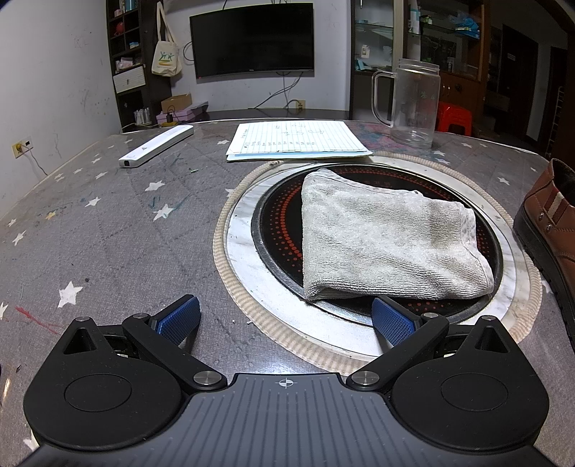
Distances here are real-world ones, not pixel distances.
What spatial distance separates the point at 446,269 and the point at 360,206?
0.091 m

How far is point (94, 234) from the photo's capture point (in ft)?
0.712

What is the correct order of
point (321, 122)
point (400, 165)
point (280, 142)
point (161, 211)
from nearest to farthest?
point (161, 211)
point (400, 165)
point (280, 142)
point (321, 122)

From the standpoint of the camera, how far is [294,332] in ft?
0.469

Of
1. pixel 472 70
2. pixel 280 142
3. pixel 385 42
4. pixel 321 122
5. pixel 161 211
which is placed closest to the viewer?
pixel 161 211

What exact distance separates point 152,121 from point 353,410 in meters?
2.508

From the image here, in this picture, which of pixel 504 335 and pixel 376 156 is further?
pixel 376 156

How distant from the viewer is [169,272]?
0.178 metres

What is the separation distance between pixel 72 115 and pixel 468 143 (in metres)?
2.282

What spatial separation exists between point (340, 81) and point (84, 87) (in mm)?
2090

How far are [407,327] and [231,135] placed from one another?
0.402m

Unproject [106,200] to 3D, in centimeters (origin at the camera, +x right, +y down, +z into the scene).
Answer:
(-21.5, -4.3, 26.9)

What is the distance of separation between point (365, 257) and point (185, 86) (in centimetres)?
252.8

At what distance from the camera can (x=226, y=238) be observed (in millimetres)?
210

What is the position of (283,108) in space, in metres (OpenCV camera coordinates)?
(-0.020, -1.104, 2.143)

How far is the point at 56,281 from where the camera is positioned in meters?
0.166

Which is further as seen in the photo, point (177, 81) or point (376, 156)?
point (177, 81)

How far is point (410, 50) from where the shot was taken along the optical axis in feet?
5.214

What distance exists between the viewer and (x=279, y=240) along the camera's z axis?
8.25 inches

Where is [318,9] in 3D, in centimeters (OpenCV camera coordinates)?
(25.5, -180.7, 155.6)

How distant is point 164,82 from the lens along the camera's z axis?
6.420ft

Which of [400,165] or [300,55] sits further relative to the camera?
[300,55]

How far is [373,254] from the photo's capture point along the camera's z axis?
0.177 meters
